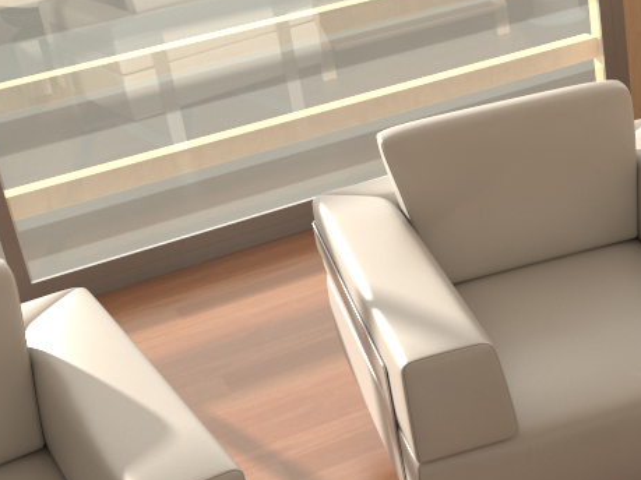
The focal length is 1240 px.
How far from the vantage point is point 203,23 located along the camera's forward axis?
3855mm

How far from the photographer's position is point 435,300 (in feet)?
7.41

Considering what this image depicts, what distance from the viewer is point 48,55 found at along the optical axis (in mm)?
3732

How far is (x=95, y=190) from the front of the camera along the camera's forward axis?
3911mm

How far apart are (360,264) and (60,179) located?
1657 mm

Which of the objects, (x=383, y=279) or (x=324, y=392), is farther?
(x=324, y=392)

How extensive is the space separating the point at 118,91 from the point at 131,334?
736 mm

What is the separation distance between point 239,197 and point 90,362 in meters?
1.83

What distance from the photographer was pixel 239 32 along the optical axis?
3902 mm

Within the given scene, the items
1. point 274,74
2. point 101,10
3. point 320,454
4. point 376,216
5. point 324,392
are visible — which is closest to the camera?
point 376,216

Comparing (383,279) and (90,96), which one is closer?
(383,279)

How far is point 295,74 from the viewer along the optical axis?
4.01 meters

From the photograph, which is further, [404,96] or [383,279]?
[404,96]

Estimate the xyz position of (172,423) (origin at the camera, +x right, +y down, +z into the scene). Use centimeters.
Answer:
(-23, 29, 204)

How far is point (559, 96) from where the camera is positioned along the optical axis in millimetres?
2708

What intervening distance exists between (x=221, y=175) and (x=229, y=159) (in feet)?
0.19

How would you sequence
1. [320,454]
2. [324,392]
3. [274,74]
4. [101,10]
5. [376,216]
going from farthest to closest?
[274,74], [101,10], [324,392], [320,454], [376,216]

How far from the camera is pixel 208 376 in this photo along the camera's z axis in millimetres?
3390

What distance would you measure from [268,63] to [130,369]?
1.91 m

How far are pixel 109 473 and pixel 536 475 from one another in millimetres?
745

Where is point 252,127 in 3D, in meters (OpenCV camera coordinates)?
(-0.22, -0.36, 4.02)

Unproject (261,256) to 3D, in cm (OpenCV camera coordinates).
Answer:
(-19, 5, 407)

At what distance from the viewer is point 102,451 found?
2.02 meters
